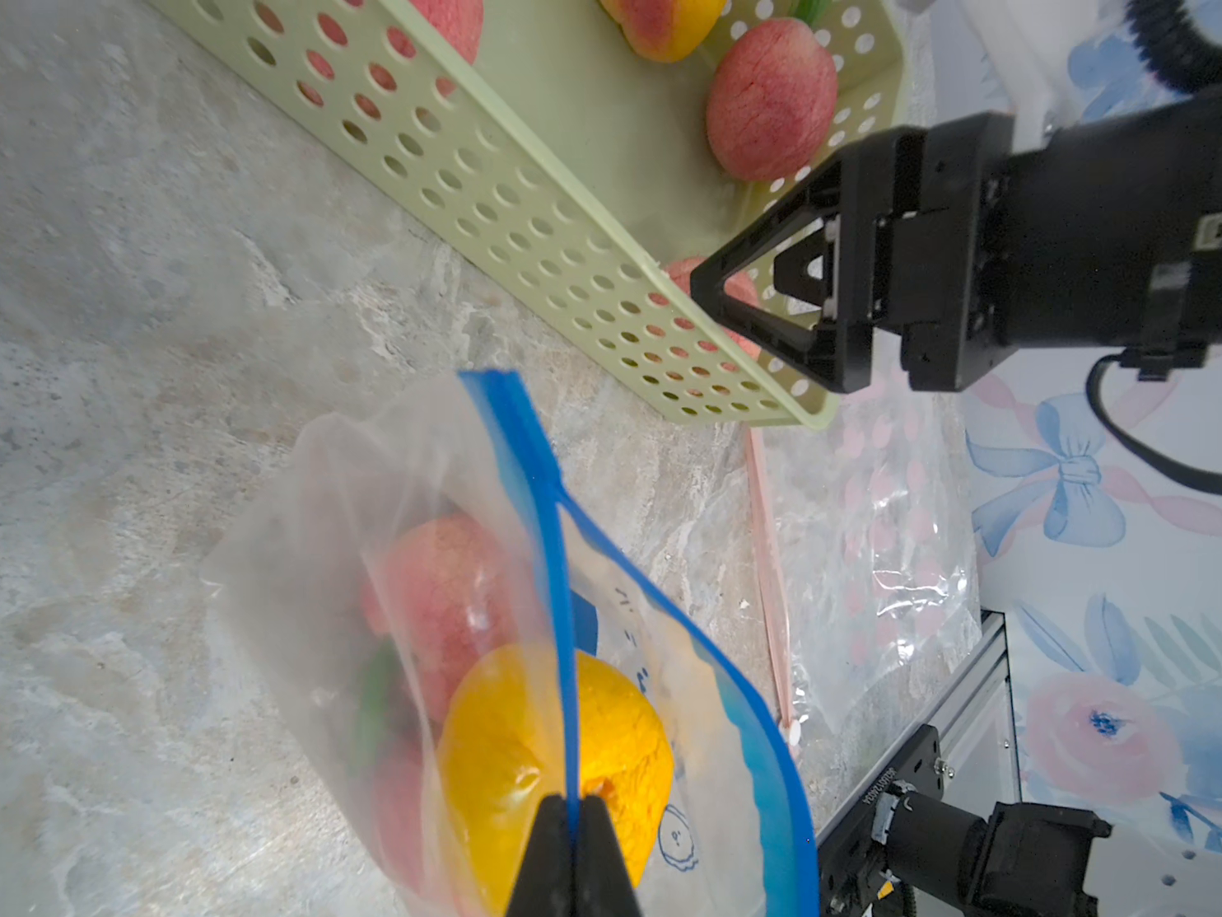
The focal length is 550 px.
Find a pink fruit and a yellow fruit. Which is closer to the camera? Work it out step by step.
Pink fruit: pixel (775, 87), depth ≈ 27.0 cm
Yellow fruit: pixel (511, 780), depth ≈ 11.9 cm
Comparison: 11.9 < 27.0
Answer: yellow fruit
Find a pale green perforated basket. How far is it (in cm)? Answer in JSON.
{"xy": [462, 138], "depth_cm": 16.4}
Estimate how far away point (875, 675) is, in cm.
43.8
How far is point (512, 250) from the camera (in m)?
0.21
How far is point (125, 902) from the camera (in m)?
0.17
